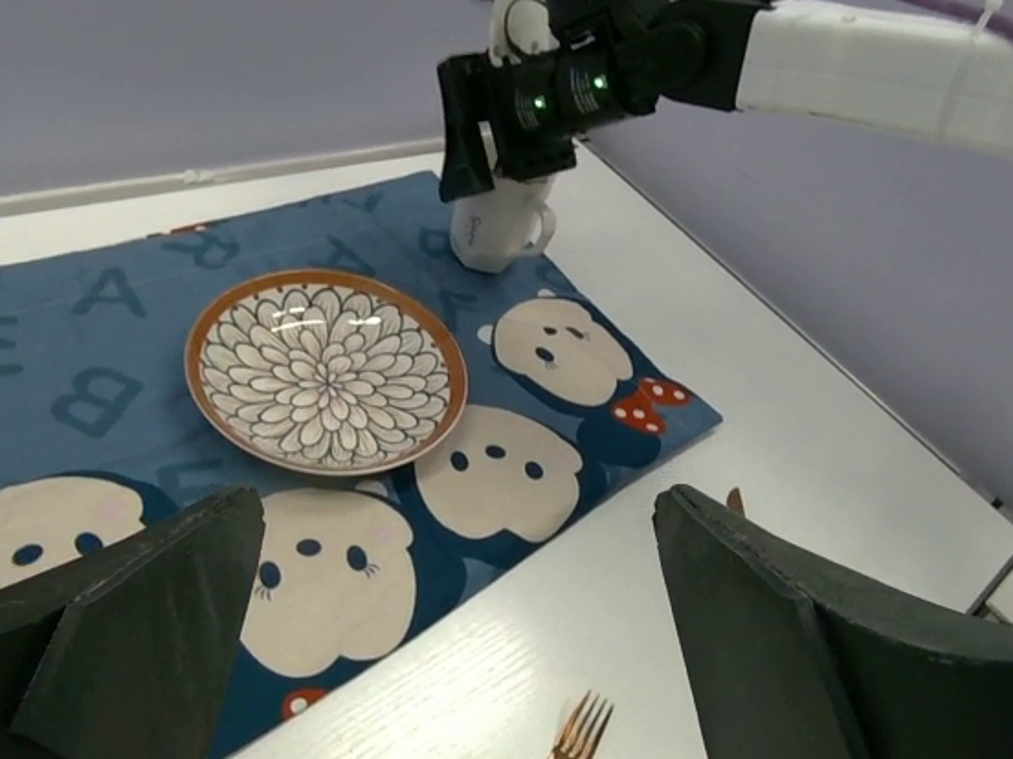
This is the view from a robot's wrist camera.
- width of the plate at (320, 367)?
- 0.20 metres
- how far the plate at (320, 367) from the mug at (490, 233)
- 0.21 metres
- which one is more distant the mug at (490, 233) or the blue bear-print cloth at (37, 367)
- the mug
